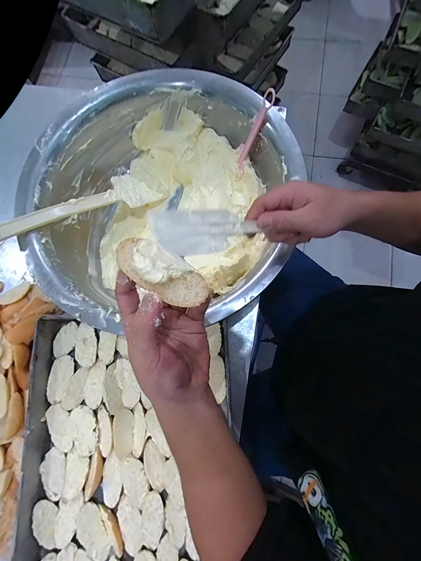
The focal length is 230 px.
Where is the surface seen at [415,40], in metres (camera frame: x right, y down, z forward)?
(0.655, -0.767, 0.747)

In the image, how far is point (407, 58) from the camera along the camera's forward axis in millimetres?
783

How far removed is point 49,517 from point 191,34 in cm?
100.4

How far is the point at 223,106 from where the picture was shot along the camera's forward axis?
43.7cm

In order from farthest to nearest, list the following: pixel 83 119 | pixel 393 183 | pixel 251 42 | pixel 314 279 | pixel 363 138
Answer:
1. pixel 393 183
2. pixel 363 138
3. pixel 251 42
4. pixel 314 279
5. pixel 83 119

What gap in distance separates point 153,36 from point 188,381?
0.607 m

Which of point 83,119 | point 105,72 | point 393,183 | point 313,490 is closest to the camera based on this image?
point 313,490

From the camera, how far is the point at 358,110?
39.67 inches

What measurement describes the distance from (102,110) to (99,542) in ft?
2.565

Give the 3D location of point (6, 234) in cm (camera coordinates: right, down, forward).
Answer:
(-32.6, -7.4, 37.4)

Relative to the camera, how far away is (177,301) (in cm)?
18.3

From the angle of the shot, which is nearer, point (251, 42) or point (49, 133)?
point (49, 133)

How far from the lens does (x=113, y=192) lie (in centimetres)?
48.4

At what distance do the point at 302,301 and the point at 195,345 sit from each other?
0.390m

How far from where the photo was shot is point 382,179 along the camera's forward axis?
3.629 feet

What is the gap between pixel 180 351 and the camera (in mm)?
225

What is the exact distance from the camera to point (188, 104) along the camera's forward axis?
0.468 meters

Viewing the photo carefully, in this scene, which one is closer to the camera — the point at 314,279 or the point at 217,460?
the point at 217,460

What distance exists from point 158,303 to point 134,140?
1.555 feet

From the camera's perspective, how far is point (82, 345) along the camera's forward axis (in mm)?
475

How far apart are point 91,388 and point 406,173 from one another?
1.403 m

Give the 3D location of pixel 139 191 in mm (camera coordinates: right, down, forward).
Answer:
(-158, -197, 517)

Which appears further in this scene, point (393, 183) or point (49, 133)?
point (393, 183)
